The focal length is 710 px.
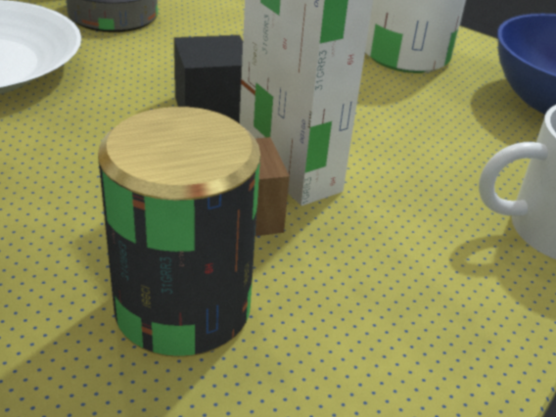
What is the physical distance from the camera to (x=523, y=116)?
600 millimetres

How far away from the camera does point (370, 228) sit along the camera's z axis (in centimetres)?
46.4

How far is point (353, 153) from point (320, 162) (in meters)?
0.079

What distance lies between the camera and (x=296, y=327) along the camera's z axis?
39.1 cm

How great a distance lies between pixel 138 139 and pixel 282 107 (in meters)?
0.152

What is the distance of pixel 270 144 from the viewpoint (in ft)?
1.490

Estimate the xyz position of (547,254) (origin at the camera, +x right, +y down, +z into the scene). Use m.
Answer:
(0.176, 0.030, 0.454)

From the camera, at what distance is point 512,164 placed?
0.539 metres

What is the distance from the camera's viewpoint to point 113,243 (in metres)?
0.337

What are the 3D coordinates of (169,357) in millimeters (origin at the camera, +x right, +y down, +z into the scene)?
(-56, 77, 369)

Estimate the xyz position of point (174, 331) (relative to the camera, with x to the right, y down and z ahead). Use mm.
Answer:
(-51, 61, 352)

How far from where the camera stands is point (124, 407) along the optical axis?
343 mm

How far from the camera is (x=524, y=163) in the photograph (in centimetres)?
54.1

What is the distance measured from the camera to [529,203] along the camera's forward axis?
1.495 feet

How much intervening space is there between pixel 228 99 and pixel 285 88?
96mm
